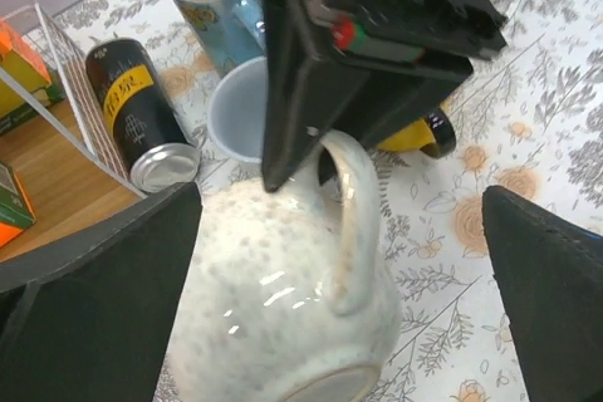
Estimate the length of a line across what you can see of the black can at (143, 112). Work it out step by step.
True span ≈ 5.3 cm
Endpoints: (108, 128), (169, 101)
Apparent span = √((169 - 108)² + (128 - 101)²) = 67 px
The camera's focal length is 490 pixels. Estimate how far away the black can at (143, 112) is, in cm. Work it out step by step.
Distance from the camera = focal length × true span / apparent span = 490 × 5.3 / 67 = 38.8 cm
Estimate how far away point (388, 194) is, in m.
0.390
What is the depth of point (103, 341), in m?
0.093
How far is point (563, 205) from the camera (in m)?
0.365
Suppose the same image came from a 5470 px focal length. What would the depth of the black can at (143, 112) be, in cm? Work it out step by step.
Distance from the camera = focal length × true span / apparent span = 5470 × 5.3 / 67 = 432.7 cm
